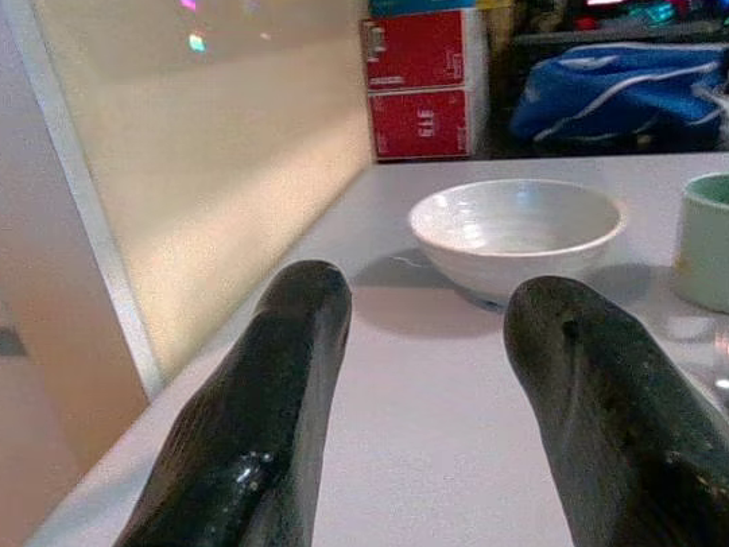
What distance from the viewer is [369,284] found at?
0.449 meters

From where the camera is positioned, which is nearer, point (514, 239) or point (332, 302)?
point (332, 302)

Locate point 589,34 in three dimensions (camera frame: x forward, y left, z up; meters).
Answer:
(0.966, -0.416, 0.442)

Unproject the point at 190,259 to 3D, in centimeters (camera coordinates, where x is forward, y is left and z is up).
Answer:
(39.8, 12.5, 1.1)

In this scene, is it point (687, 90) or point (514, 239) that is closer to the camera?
point (514, 239)

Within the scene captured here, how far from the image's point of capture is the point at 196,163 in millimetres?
402

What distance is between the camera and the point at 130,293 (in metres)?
0.343

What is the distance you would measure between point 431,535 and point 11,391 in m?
0.337

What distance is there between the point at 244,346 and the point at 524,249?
387 mm

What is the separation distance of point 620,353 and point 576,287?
0.022 meters

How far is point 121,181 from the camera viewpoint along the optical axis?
333mm

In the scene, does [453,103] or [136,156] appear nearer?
[136,156]

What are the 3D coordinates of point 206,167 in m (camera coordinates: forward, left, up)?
(0.415, 0.119, 0.080)

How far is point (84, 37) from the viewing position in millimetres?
303

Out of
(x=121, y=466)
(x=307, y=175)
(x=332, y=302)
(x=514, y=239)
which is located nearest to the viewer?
(x=332, y=302)

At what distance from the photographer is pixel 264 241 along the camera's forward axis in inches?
19.77

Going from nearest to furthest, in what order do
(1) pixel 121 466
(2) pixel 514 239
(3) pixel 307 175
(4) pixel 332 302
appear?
(4) pixel 332 302 → (1) pixel 121 466 → (2) pixel 514 239 → (3) pixel 307 175

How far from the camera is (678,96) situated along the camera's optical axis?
702 mm

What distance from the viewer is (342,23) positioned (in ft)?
2.362

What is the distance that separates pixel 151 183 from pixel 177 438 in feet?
1.072

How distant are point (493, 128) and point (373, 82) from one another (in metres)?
0.220

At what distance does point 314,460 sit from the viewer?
0.068 metres

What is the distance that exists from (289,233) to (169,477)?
0.500 metres
